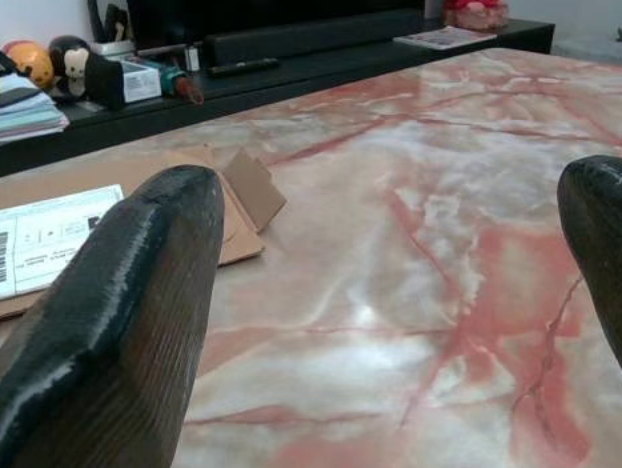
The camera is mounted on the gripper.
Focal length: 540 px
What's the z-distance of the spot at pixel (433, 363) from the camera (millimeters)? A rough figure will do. Around 242 mm
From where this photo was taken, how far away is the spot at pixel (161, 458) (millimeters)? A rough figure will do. Around 74 mm
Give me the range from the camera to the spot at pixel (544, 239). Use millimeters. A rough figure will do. Around 327 mm
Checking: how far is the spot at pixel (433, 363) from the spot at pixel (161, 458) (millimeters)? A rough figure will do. Around 186 mm
